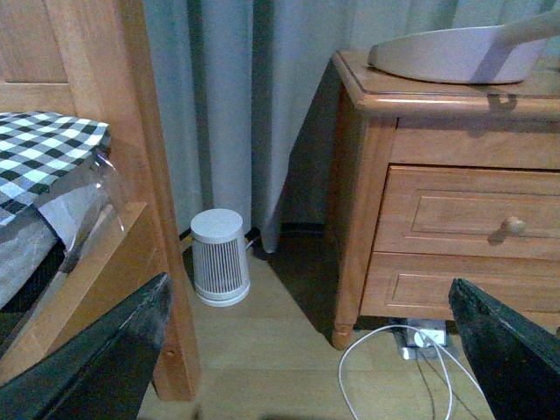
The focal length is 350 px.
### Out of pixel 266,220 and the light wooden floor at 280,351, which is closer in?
light wooden floor at 280,351

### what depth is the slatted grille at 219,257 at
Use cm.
77.0

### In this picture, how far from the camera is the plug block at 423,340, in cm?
72.2

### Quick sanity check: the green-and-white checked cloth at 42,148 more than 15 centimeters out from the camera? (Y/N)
Y

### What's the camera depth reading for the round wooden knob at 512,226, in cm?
50.0

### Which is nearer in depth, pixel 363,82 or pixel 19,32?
pixel 19,32

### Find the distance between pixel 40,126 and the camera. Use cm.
33.0

